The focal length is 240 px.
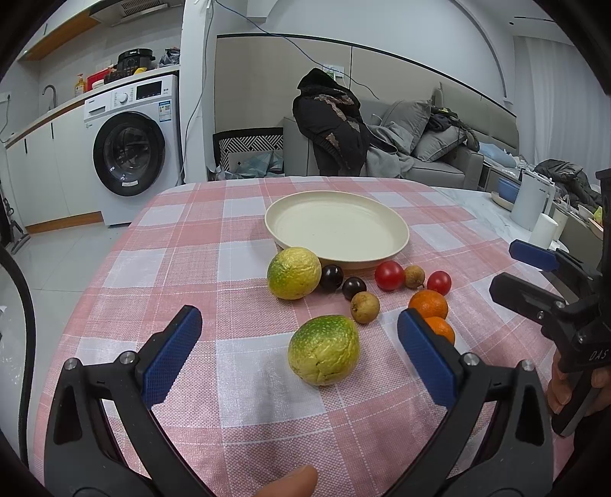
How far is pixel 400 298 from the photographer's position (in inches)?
8.76

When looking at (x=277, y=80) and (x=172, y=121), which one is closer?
(x=172, y=121)

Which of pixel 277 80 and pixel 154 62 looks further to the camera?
pixel 277 80

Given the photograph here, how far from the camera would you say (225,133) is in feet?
4.967

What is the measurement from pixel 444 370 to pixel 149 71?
4.704 ft

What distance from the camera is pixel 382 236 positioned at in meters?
0.320

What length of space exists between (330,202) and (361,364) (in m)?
0.278

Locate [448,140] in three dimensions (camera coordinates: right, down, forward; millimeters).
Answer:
(1022, -674, 1265)

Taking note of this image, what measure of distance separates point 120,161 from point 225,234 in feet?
4.199

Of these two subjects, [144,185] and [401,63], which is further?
[401,63]

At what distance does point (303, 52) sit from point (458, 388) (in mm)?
1911

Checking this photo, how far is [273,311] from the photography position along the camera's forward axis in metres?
0.206

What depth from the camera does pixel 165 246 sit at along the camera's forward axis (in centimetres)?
28.1

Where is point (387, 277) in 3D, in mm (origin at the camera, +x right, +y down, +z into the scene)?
(88, 38, 222)

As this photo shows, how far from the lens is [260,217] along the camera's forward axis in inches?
14.14

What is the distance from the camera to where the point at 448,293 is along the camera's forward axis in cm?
22.6

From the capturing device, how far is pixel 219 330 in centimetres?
18.3
